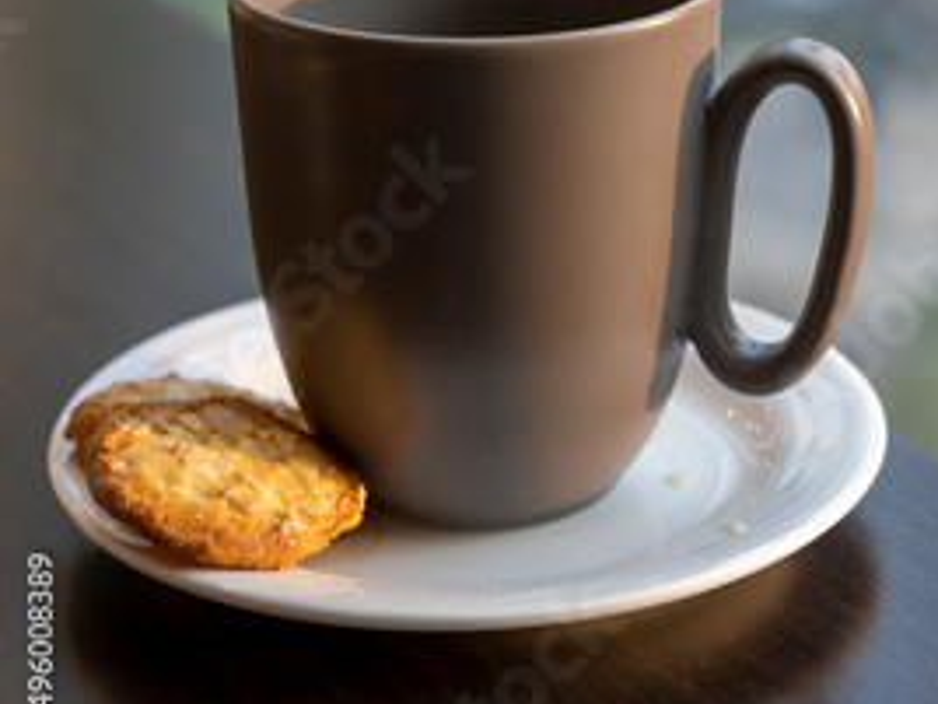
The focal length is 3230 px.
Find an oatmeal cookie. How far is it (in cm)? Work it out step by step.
Position in the image: (222, 481)
Edge pixels: (89, 446), (362, 513)
Size in the image = √((362 - 89)² + (513 - 446)²) = 281 px
Real size ≈ 4.9 cm
Distance from the camera = focal length × real size / size in the image = 3230 × 4.9 / 281 = 56.3 cm
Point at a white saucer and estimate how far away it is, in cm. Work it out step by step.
Position in the image: (568, 562)
Edge pixels: (71, 513), (869, 485)
Size in the image = √((869 - 71)² + (513 - 485)²) = 798 px
Real size ≈ 14.2 cm
Distance from the camera = focal length × real size / size in the image = 3230 × 14.2 / 798 = 57.5 cm
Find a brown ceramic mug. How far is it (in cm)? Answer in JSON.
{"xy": [509, 201], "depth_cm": 55.4}
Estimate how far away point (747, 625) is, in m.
0.56
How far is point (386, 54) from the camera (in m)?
0.55
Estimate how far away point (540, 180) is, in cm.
55.5
